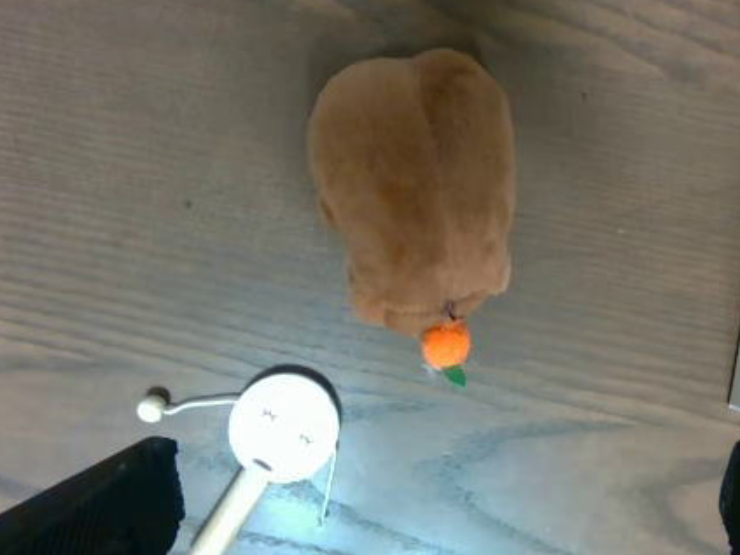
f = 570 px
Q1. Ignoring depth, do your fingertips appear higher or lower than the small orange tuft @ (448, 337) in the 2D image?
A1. The fingertips are lower in the 2D image.

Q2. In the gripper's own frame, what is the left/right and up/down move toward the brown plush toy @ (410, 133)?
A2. Aligning the claw with the brown plush toy @ (410, 133) in gripper coordinates takes 0.4 inches to the left and 1.1 inches up.

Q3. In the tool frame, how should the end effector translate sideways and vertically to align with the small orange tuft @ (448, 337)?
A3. It's 0.1 inches to the right and 2.2 inches down.

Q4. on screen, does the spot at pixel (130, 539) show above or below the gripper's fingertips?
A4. The spot at pixel (130, 539) appears below the gripper's fingertips in the camera image.

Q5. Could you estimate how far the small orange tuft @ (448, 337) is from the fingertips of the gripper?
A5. I'd put it at 5.5 inches.

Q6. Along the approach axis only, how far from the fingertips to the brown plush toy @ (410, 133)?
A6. 5.0 inches from the fingertips.

